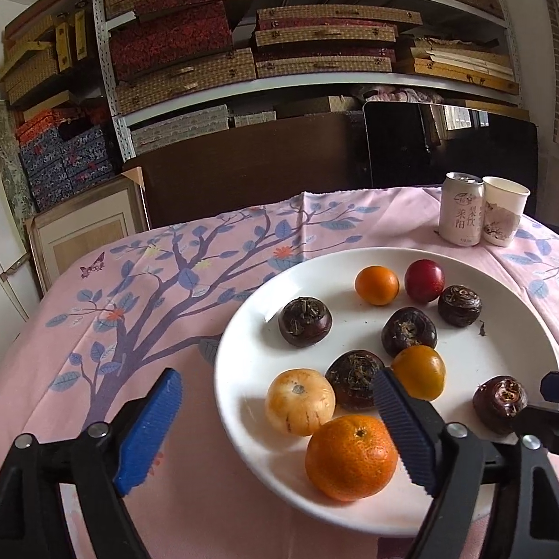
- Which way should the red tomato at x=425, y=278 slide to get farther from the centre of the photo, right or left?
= right
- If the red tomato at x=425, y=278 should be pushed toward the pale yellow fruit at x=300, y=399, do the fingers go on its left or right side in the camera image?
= right
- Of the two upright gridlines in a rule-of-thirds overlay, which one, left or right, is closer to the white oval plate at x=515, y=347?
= right
